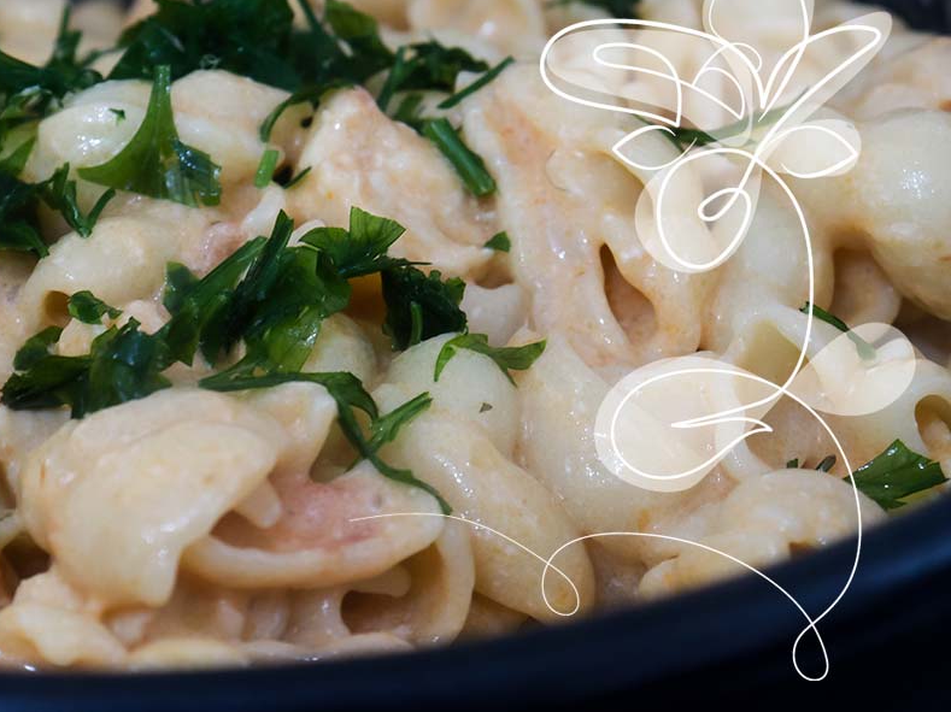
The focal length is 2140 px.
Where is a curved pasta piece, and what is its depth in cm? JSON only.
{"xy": [581, 229], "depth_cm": 27.0}
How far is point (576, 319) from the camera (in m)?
0.27
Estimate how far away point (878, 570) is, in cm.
20.0
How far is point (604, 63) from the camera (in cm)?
28.3
